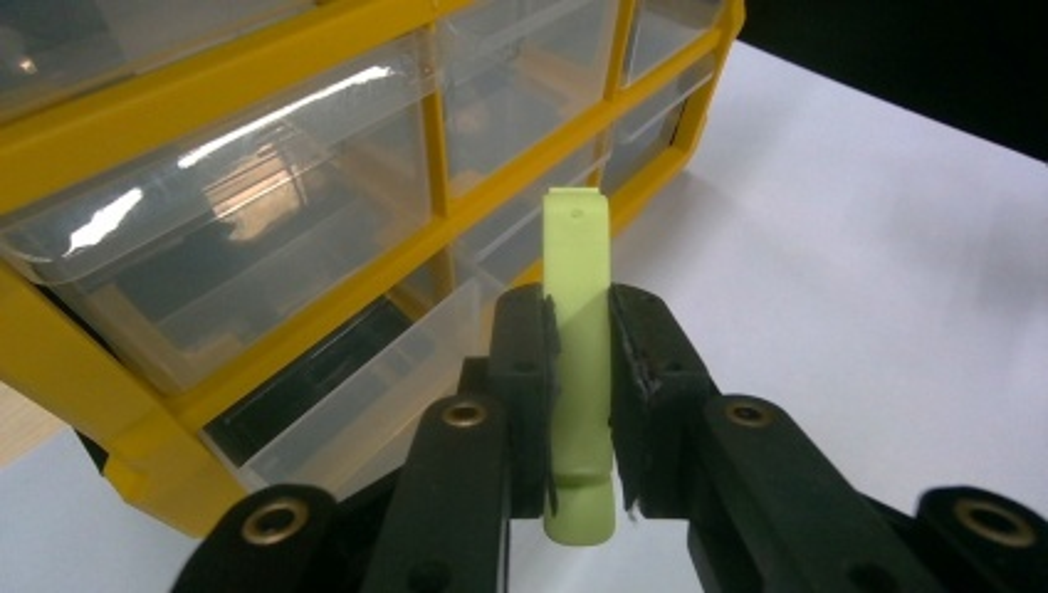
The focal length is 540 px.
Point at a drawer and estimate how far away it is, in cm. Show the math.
Position in the image: (191, 250)
Opposite edges: (75, 312), (424, 153)
Apparent span = √((424 − 75)² + (312 − 153)²) = 384 px
Actual span ≈ 11.1 cm
Distance = focal length × actual span / apparent span = 540 × 11.1 / 384 = 15.6 cm
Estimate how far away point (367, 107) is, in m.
0.153
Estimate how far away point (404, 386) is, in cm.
24.0
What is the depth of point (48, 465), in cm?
26.8
